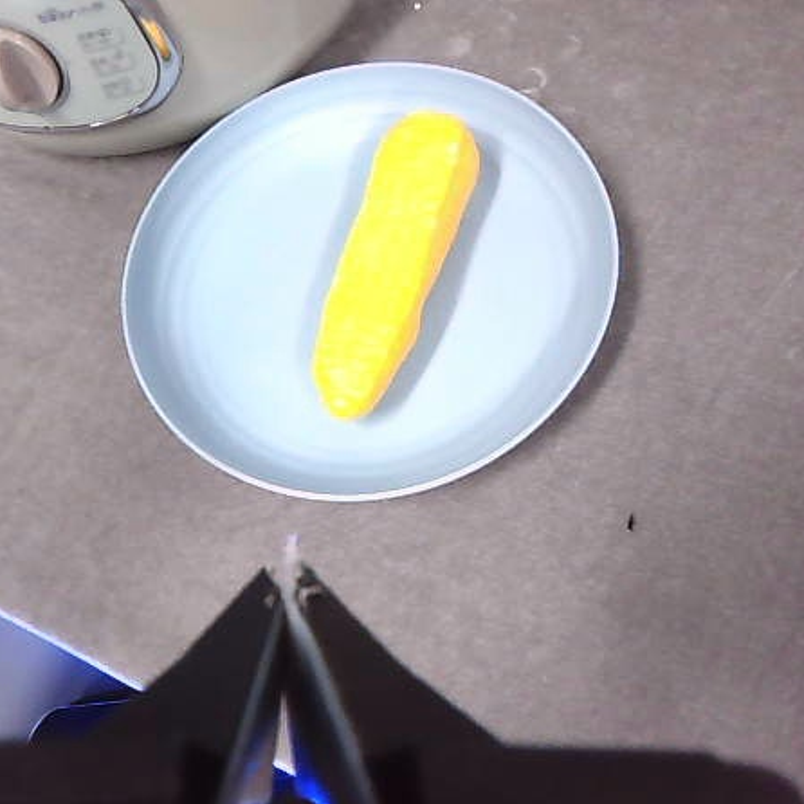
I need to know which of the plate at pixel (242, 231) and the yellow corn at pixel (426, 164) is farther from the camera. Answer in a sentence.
Checking the plate at pixel (242, 231) against the yellow corn at pixel (426, 164), the farther from the camera turns out to be the plate.
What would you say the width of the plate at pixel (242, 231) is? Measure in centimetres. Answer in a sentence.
The width of the plate at pixel (242, 231) is 20.0 cm.
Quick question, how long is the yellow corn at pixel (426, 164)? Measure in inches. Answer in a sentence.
Measured end to end, the yellow corn at pixel (426, 164) is approximately 5.1 in.
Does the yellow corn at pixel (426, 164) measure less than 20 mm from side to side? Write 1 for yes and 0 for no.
0
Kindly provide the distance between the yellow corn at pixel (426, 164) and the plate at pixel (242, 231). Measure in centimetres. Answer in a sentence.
Going straight from the yellow corn at pixel (426, 164) to the plate at pixel (242, 231) covers 9.2 cm.
